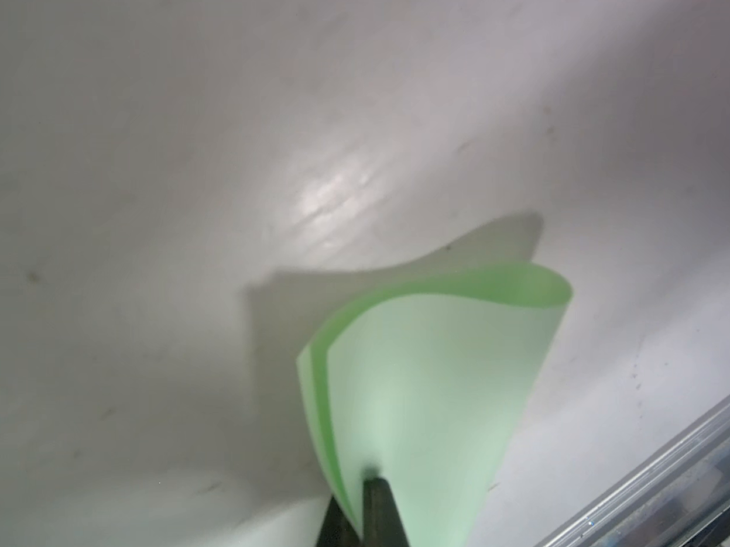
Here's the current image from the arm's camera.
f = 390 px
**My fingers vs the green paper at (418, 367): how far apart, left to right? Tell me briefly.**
0.01 metres to the right, roughly.

